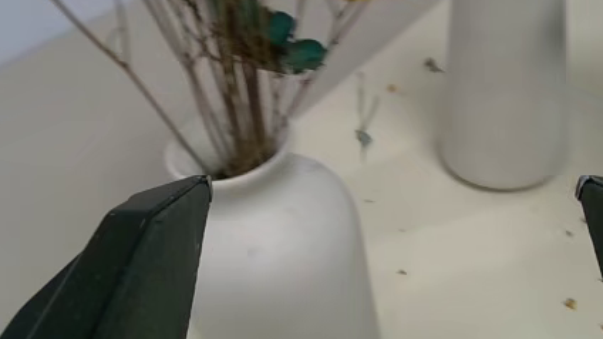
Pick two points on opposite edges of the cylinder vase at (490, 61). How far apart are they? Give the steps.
Real size ≈ 6.4 cm
Edges: (447, 60), (565, 65)
Apparent size = √((565 - 447)² + (65 - 60)²) = 118 px
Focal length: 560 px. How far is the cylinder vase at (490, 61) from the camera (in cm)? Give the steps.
Depth = focal length · real size / apparent size = 560 · 6.4 / 118 = 30.4 cm
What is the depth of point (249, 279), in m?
0.18
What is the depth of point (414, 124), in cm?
41.1
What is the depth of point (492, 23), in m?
0.28
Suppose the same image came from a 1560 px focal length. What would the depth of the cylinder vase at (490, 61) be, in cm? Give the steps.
Depth = focal length · real size / apparent size = 1560 · 6.4 / 118 = 84.6 cm
